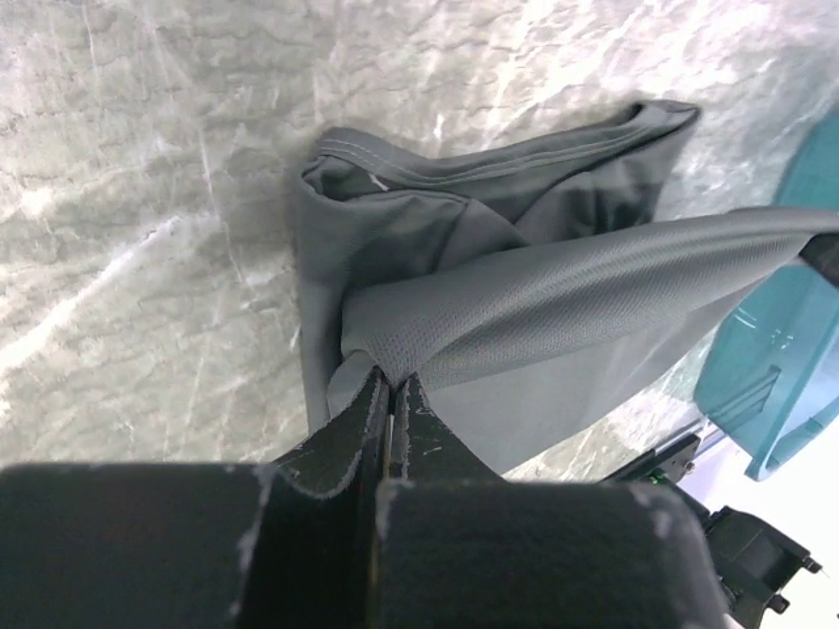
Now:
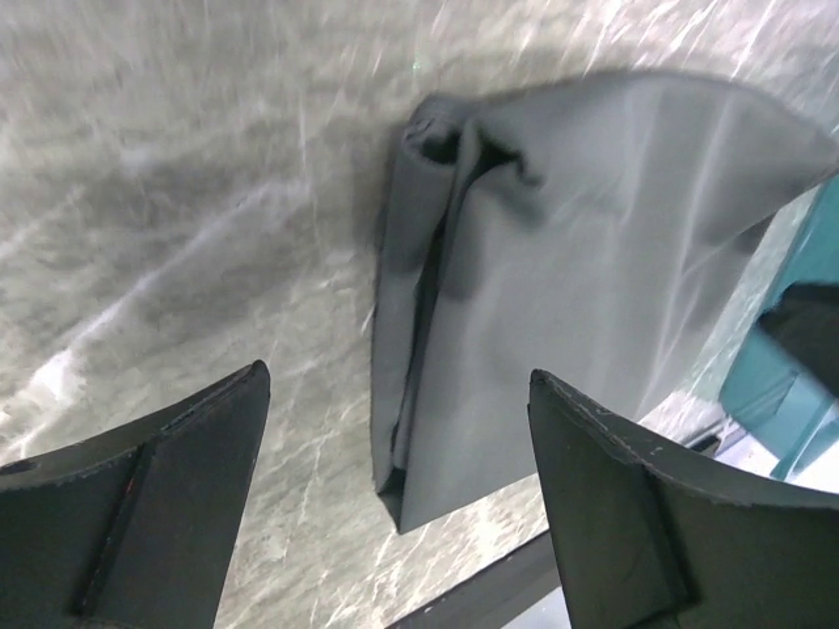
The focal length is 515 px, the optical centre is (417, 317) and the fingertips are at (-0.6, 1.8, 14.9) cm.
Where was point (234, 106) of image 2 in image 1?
[132, 146]
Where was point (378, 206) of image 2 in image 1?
[291, 230]
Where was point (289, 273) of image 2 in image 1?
[207, 296]
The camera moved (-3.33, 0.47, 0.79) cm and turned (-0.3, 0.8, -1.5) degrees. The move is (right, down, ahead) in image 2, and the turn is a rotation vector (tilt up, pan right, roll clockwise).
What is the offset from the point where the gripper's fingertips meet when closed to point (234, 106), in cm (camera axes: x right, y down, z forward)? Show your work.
Same point in image 1: (132, 146)
Lens distortion: small
Without the rotation = (132, 146) rotated by (0.3, -0.8, 1.5) degrees = (127, 134)
Parallax in x = 127 - 234 = -107 px
Pixels from centre = 127 - 417 = -290 px
Depth = (focal length * move right - pixels from centre * move ahead) / parallax = (515 * (-3.33) - (-290) * 0.79) / (-107) = (-1714.95 - (-229.1)) / (-107) = -1485.85 / (-107) = 13.9 cm
Right of the camera = (x - centre x) * depth / focal length = (234 - 417) * 13.9 / 515 = -4.9 cm
Down from the camera = (y - centre y) * depth / focal length = (106 - 317) * 13.9 / 515 = -5.7 cm
Offset = (right, down, depth) - fingertips = (-4.9, -5.7, 13.9) - (-0.6, 1.8, 14.9) = (-4.3, -7.5, -1.0) cm
Between the fingers? no
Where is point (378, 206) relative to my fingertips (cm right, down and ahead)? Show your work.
Same point in image 1: (291, 230)
Lens distortion: small
Without the rotation = (291, 230) rotated by (0.3, -0.8, 1.5) degrees = (286, 224)
Parallax in x = 286 - 378 = -92 px
Pixels from centre = 286 - 417 = -131 px
Depth = (focal length * move right - pixels from centre * move ahead) / parallax = (515 * (-3.33) - (-131) * 0.79) / (-92) = (-1714.95 - (-103.49)) / (-92) = -1611.46 / (-92) = 17.5 cm
Right of the camera = (x - centre x) * depth / focal length = (378 - 417) * 17.5 / 515 = -1.3 cm
Down from the camera = (y - centre y) * depth / focal length = (206 - 317) * 17.5 / 515 = -3.8 cm
Offset = (right, down, depth) - fingertips = (-1.3, -3.8, 17.5) - (-0.6, 1.8, 14.9) = (-0.7, -5.6, 2.6) cm
Between the fingers? no
